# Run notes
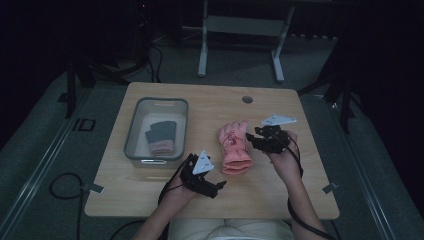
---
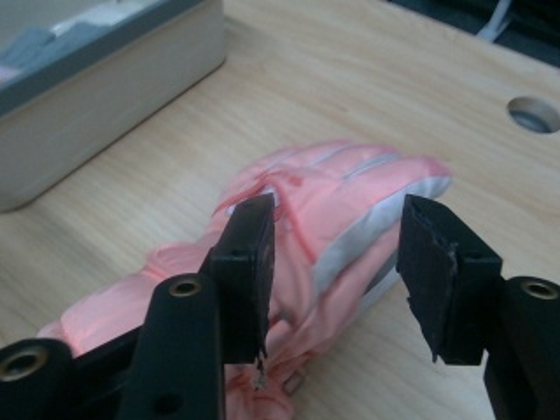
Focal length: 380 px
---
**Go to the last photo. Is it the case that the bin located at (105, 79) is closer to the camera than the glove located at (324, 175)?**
No

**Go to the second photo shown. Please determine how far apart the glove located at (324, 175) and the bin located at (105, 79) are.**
182 mm

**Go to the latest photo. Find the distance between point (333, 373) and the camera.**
217 mm

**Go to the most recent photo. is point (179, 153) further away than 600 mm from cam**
No

